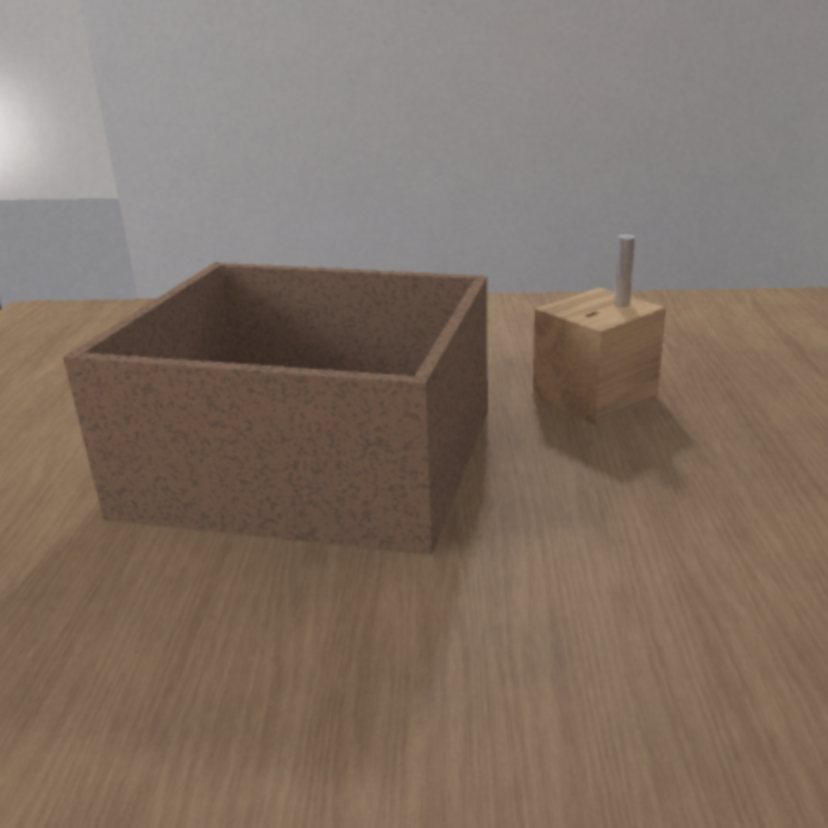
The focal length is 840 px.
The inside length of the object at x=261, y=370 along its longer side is 6.3 in.
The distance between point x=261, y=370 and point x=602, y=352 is 8.3 in.
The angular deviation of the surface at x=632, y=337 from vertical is 0°.
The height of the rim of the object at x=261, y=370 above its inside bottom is 3.3 in.
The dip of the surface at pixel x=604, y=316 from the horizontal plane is 1°.
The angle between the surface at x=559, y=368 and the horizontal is 90°.
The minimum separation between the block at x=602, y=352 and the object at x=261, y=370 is 1.5 in.
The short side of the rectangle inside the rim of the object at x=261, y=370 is 5.5 in.
